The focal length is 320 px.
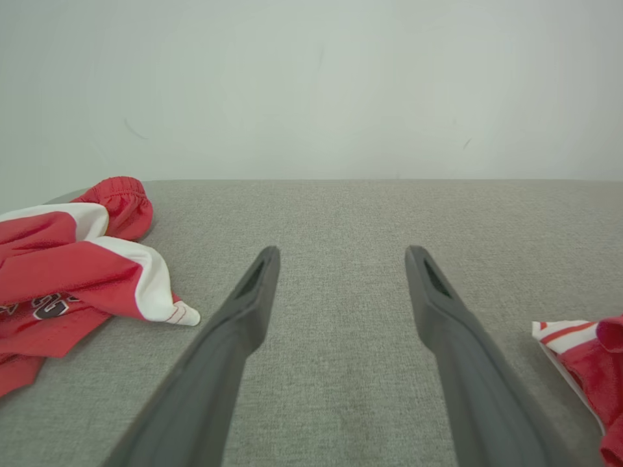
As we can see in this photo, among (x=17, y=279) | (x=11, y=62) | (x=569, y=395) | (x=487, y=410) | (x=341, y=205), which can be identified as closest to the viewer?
(x=487, y=410)

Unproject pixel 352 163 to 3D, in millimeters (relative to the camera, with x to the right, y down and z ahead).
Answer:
(70, -122, 548)

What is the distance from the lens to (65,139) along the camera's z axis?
0.529 m

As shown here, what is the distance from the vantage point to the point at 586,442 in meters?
0.143

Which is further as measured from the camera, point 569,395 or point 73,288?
point 73,288

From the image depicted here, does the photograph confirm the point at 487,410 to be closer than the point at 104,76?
Yes

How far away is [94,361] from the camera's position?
19.1 centimetres

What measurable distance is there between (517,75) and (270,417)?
0.574 metres

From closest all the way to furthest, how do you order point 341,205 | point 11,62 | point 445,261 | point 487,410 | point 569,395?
point 487,410 < point 569,395 < point 445,261 < point 341,205 < point 11,62

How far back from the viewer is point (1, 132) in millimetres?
522

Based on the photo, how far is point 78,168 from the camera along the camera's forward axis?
55.5cm

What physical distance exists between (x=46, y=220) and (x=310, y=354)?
196mm

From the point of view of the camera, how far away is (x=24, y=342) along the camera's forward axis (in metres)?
0.184

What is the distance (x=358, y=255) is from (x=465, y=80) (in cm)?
39.4

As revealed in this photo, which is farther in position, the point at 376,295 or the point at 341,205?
the point at 341,205

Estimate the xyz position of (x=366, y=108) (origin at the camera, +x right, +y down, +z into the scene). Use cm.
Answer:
(8.7, -20.1, 49.8)

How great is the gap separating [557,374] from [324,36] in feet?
1.554

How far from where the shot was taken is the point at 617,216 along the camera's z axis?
11.98 inches

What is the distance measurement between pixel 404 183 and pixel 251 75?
0.285 m

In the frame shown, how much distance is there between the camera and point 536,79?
468 mm

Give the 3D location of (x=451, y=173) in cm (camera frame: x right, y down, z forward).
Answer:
(25.2, -10.9, 55.5)

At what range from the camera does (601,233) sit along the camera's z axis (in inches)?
10.86

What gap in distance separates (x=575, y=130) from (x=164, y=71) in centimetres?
68.5
